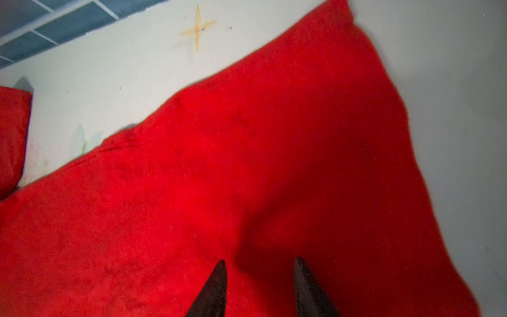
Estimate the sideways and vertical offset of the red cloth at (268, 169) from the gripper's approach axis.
right 1 cm, then up 4 cm
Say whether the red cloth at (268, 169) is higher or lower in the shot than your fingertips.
higher
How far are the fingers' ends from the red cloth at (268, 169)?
approx. 5 cm
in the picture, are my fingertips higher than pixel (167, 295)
yes
